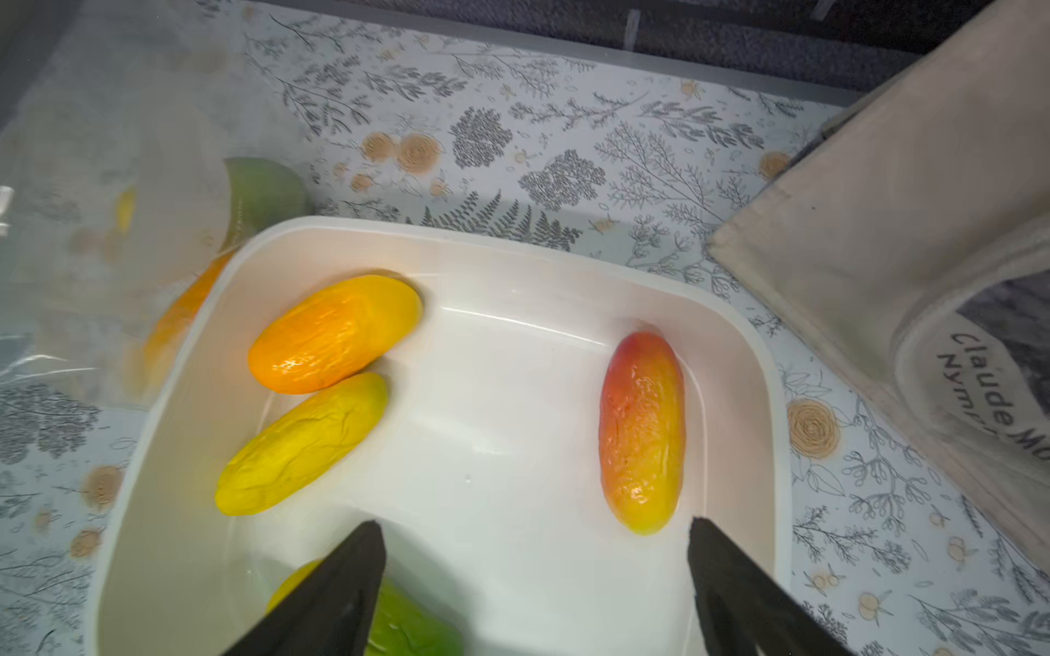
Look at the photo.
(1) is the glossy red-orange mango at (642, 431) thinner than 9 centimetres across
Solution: yep
